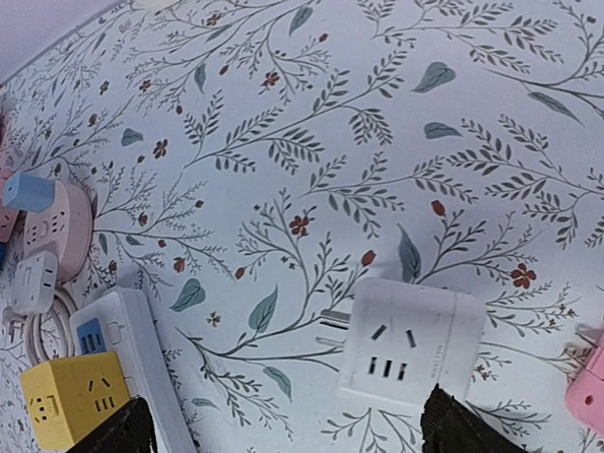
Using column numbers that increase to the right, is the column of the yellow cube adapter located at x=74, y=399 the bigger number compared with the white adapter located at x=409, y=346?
no

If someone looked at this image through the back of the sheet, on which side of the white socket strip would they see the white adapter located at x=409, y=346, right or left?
left

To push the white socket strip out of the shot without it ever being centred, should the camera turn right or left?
right

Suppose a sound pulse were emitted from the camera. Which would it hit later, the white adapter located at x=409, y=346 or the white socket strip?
the white socket strip

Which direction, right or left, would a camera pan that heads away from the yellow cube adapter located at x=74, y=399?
right

